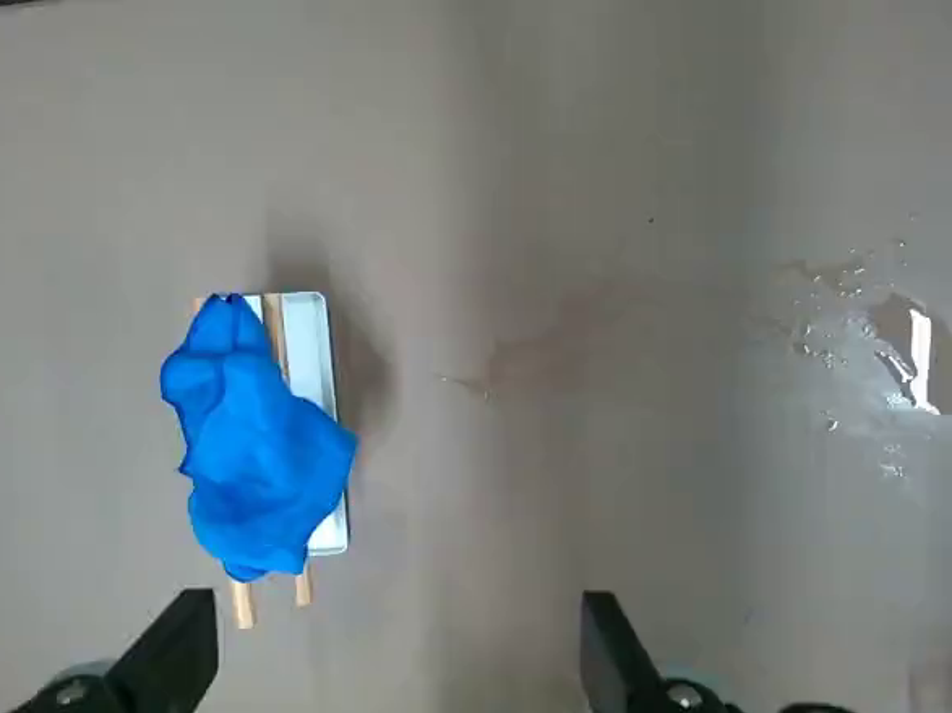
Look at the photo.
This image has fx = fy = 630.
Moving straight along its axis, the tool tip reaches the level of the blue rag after 255 mm.
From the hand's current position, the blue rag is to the left.
